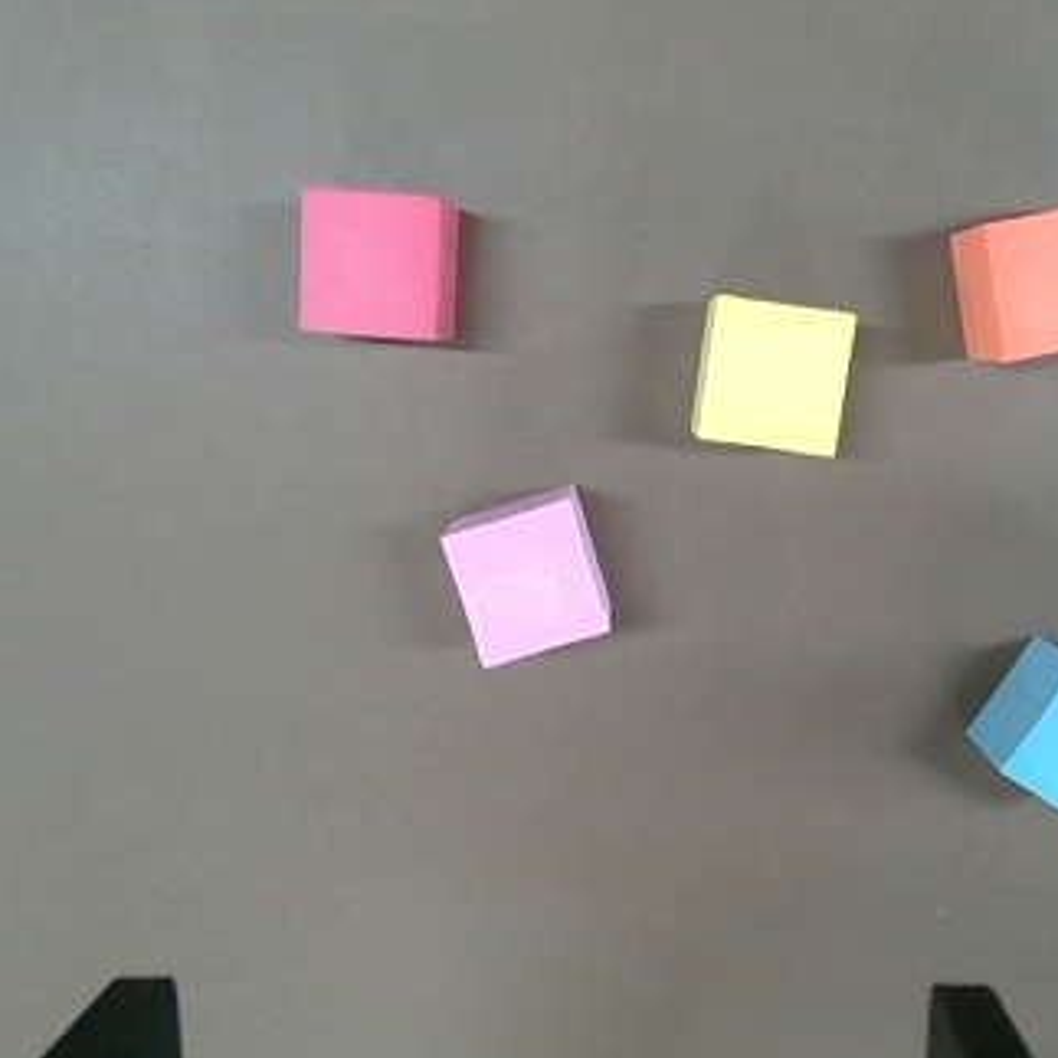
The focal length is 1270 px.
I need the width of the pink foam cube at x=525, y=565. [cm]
Approx. 6.1cm.
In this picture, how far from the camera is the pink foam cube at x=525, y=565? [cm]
Approx. 56.3cm.
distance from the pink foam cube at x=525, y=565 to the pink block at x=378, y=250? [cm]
Approx. 14.8cm.
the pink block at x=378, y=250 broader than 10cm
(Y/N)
N.
